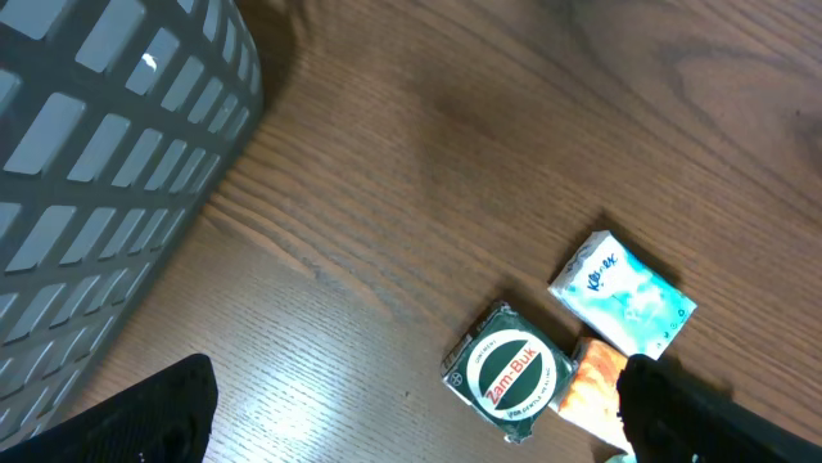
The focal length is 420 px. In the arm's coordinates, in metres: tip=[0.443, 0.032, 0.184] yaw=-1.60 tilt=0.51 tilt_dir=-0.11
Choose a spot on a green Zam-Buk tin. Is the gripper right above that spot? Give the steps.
Green Zam-Buk tin: at (506, 368)
Going straight down, the gripper lands at: (400, 295)
Offset right in the picture ≈ 0.067 m
Offset up in the picture ≈ -0.042 m
Picture right, in the arm's axes = (cos(yaw), sin(yaw)) = (cos(-1.60), sin(-1.60)) = (-0.029, -1.000)
Picture up, in the arm's axes = (-sin(yaw), cos(yaw)) = (1.000, -0.029)
Move = offset right * picture right + offset up * picture up = 0.067 * (-0.029, -1.000) + (-0.042) * (1.000, -0.029) = (-0.044, -0.066) m
New position = tip + move = (0.443, 0.032) + (-0.044, -0.066) = (0.399, -0.034) m
Length of the move = sqrt((-0.044)^2 + (-0.066)^2) = 0.079 m
Lined up (within 0.02 m)? 0.079 >= 0.02, so no
